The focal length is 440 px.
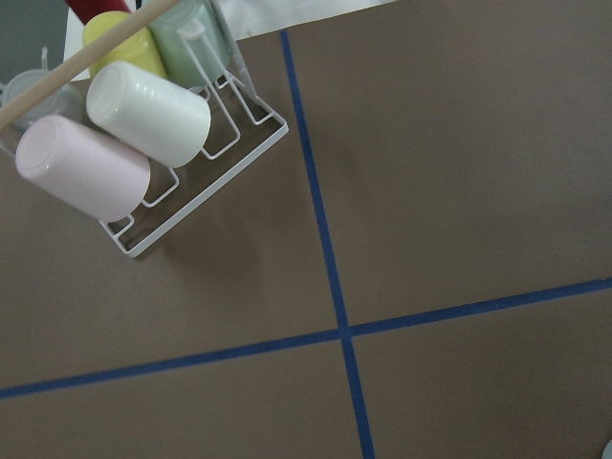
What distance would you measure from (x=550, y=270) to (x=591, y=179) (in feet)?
0.344

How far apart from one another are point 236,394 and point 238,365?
0.025 meters

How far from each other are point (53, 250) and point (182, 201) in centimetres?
15.5

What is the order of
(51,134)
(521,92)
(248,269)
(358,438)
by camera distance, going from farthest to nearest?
(521,92), (248,269), (358,438), (51,134)

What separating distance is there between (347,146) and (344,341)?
0.209 metres

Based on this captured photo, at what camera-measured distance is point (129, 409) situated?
1.353ft

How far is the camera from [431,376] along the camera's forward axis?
15.10 inches

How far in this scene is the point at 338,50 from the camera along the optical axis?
0.539m

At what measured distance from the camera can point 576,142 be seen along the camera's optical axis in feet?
1.462

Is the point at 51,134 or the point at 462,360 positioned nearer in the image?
the point at 51,134

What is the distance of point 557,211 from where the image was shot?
421mm

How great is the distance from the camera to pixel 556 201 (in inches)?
16.76

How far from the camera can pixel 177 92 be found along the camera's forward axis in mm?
389

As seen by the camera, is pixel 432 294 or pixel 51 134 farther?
pixel 432 294

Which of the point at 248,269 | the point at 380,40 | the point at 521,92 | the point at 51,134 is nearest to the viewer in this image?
the point at 51,134

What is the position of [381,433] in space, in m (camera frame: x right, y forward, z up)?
(0.063, 0.373, -0.169)

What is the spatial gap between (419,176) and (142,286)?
30.7cm

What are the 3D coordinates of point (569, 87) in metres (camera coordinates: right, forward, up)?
(0.279, 0.470, 0.154)

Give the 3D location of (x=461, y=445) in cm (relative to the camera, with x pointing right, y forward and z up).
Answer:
(12.6, 36.0, -17.3)

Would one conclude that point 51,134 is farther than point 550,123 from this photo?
No

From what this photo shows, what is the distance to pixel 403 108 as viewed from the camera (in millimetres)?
493

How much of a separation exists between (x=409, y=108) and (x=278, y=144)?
0.150 metres

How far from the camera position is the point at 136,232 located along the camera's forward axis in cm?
48.3
